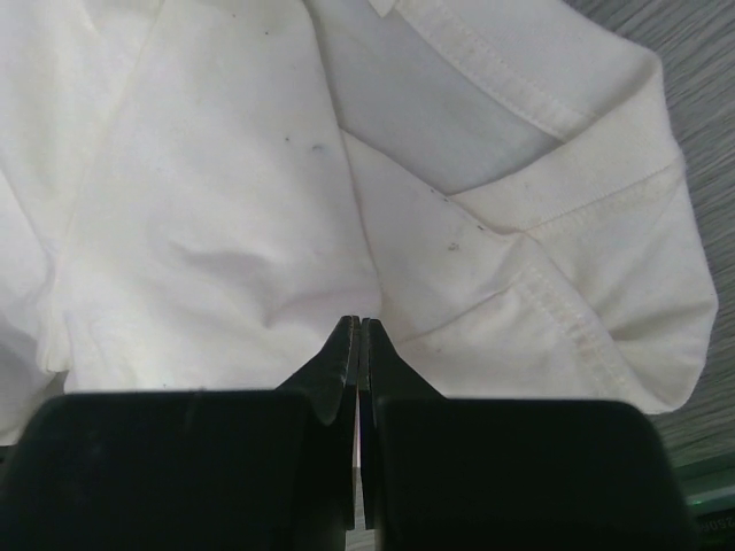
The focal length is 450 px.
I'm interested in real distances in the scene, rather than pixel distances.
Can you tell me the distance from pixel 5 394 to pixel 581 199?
333 millimetres

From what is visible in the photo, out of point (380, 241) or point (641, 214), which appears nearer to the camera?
point (641, 214)

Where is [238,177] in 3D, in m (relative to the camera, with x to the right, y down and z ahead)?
(-0.047, -0.035, 0.160)

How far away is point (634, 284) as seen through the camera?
5.51 inches

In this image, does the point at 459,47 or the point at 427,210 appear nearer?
the point at 459,47

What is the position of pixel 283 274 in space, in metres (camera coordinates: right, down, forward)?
(-0.033, 0.000, 0.171)

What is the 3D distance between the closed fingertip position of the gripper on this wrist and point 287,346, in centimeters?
5.1

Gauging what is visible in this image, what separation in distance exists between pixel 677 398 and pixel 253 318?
15.2 cm

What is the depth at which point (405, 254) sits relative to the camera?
15.7cm

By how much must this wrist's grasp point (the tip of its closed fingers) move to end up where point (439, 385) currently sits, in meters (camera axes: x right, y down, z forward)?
(0.030, 0.024, 0.023)

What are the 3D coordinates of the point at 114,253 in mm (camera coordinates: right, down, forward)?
(-107, -9, 188)

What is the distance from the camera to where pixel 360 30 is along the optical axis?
0.435 feet

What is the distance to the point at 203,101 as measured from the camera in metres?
0.150

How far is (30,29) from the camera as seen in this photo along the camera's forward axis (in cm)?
14.9

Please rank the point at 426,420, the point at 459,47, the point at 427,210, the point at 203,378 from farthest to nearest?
the point at 203,378 > the point at 427,210 > the point at 459,47 > the point at 426,420

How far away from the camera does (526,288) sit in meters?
0.150

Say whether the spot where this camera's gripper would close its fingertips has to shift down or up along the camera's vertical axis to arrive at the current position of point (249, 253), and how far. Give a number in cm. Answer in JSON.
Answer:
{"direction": "up", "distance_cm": 2.6}

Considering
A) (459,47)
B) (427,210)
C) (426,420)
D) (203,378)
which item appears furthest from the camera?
(203,378)

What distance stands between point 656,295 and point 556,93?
7.0cm

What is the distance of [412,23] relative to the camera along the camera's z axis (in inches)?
5.04

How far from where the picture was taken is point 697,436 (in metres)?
0.168

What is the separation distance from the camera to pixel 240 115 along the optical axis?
0.492ft

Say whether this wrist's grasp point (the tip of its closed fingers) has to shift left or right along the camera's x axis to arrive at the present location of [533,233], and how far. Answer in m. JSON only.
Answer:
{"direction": "right", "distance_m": 0.055}

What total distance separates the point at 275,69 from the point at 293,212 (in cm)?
4.7

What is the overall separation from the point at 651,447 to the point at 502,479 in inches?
0.47

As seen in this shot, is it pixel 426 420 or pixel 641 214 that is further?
pixel 641 214

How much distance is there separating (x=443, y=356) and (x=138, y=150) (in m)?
0.135
